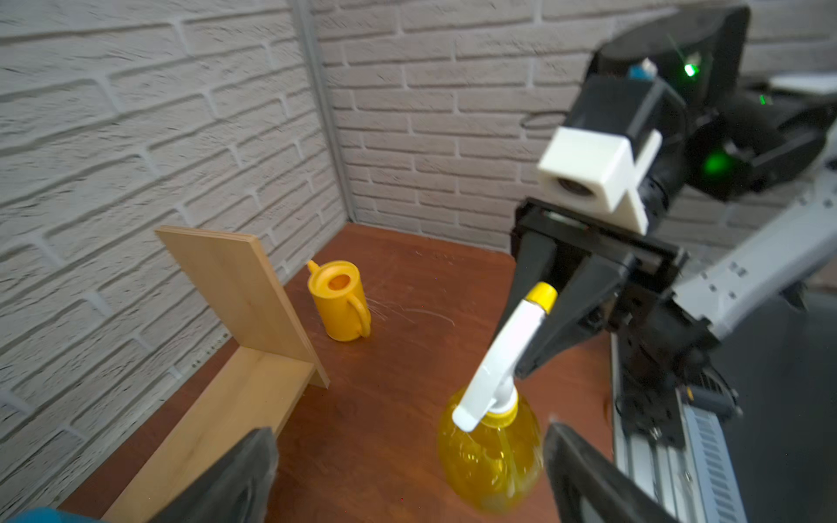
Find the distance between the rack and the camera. The rack sits about 42.4 cm away.
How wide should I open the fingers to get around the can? Maybe 8.8 cm.
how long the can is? Around 14.8 cm, longest side.
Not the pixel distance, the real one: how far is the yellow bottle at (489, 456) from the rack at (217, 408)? Around 41.5 cm.
